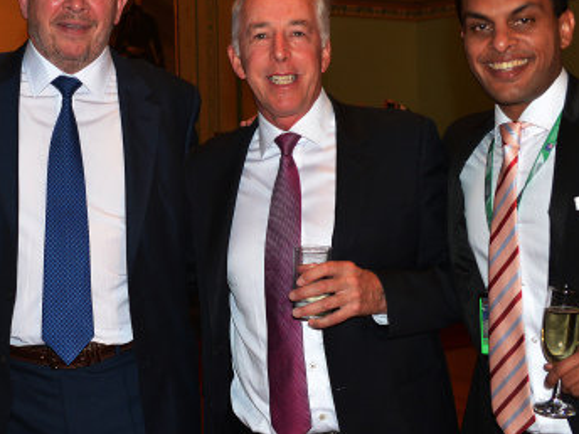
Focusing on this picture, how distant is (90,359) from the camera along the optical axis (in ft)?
7.32

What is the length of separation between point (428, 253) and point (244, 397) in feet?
1.73

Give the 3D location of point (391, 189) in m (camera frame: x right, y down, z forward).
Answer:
(0.22, -0.06, 2.15)

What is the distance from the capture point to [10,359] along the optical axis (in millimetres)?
2235

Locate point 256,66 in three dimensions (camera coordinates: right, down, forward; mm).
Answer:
(-75, -344, 2249)

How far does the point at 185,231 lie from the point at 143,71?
0.45 m

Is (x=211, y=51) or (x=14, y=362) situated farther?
(x=211, y=51)

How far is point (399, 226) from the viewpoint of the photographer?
84.8 inches

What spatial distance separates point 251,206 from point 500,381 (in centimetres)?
66

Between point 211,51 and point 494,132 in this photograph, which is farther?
point 211,51

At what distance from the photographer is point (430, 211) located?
2219mm

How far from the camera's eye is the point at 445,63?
448 inches

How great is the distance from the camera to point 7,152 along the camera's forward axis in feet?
7.49

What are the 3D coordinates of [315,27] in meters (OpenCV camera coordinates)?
(0.06, -0.44, 2.30)

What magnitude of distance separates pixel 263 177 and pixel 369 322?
42 cm

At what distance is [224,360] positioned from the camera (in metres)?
2.24

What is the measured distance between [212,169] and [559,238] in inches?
31.9

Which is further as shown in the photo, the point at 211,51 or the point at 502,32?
the point at 211,51

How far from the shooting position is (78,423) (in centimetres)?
220

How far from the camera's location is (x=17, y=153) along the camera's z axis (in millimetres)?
2288

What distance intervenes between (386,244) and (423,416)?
378 millimetres
